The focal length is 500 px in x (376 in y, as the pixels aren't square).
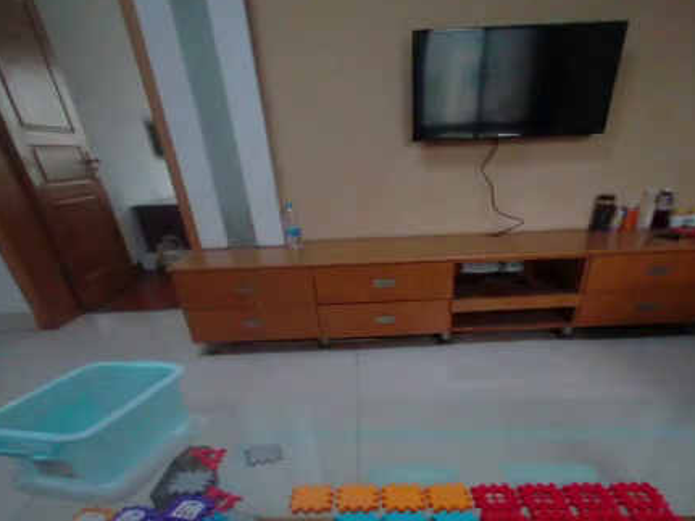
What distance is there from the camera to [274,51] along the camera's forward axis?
81.12 inches

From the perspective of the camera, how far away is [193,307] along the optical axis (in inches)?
82.68

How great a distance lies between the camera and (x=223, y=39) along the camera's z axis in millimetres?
2006

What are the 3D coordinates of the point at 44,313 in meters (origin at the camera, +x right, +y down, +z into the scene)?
(-1.596, 0.374, 2.708)

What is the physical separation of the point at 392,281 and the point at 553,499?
4.654ft

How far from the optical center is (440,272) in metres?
1.878

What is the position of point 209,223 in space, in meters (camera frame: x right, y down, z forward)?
(-0.584, -0.188, 2.320)

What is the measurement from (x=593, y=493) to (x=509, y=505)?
0.108 meters

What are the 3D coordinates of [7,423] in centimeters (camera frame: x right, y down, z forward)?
(-44.5, 27.4, 61.8)

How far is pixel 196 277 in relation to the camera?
6.772ft

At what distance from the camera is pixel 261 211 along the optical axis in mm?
2210

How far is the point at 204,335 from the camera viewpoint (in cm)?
214.0

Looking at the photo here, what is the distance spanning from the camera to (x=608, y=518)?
467 mm

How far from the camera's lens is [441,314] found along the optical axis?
193.3 centimetres
